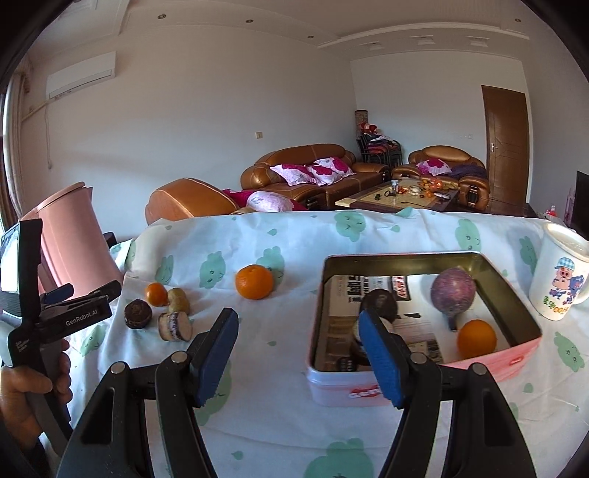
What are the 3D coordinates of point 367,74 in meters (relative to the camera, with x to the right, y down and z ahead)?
(1.434, -3.623, 3.355)

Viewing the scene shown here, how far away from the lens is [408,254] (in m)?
0.23

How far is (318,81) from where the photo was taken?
119.94 inches

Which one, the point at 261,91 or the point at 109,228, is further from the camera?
the point at 261,91

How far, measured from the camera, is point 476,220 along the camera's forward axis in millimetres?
256

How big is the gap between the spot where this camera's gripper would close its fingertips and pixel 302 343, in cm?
8.9

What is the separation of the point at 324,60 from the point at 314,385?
460.8 cm

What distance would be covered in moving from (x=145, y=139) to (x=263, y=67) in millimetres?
1869

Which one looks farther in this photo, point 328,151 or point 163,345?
point 328,151

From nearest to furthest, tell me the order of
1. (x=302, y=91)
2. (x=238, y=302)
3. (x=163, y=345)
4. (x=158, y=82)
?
(x=163, y=345) < (x=238, y=302) < (x=158, y=82) < (x=302, y=91)

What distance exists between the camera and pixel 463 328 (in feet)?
0.49

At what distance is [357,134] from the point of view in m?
3.98

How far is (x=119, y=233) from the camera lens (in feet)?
5.72

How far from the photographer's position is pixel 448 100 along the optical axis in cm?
263.1

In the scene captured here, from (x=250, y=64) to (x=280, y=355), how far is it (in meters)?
3.32

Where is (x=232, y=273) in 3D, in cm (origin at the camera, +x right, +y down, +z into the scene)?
(-9.4, 3.0, 32.0)

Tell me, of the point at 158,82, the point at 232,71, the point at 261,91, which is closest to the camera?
the point at 158,82

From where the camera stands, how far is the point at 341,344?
0.19m

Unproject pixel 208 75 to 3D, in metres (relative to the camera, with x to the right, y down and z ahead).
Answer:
(-1.039, -2.075, 1.880)

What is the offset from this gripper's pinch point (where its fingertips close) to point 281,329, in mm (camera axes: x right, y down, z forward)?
(-17, 41, 94)

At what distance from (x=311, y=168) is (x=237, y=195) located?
1439 mm

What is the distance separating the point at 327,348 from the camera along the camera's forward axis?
7.55 inches

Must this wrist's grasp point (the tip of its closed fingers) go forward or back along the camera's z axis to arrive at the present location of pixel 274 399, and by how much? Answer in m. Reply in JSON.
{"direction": "forward", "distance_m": 0.023}

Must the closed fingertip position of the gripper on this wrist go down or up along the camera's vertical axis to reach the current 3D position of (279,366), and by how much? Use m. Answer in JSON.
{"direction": "down", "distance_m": 0.063}

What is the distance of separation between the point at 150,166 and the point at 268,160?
1399 mm

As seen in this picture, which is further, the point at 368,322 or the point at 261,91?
the point at 261,91

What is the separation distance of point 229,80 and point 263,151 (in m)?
1.10
